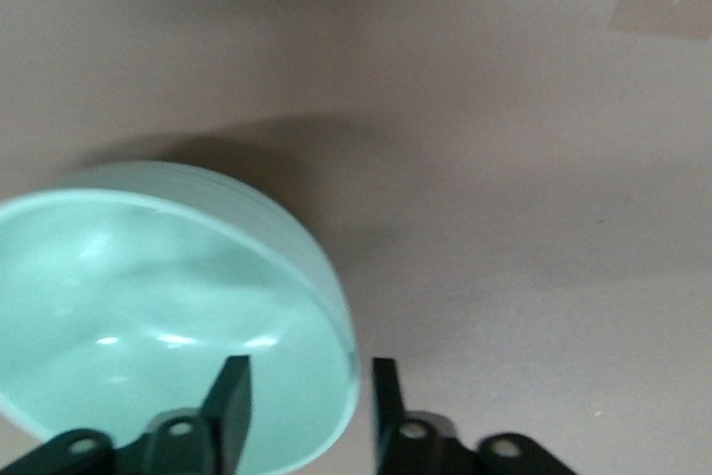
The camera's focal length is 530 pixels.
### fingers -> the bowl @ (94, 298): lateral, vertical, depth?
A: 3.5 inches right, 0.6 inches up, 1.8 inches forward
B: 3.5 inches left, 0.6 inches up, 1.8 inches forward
B

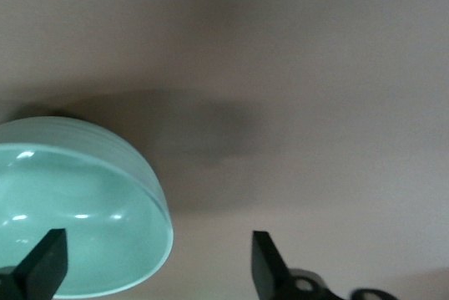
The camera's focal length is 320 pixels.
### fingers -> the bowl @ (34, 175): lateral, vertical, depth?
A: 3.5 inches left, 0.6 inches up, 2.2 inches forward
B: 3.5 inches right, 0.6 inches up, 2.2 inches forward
A

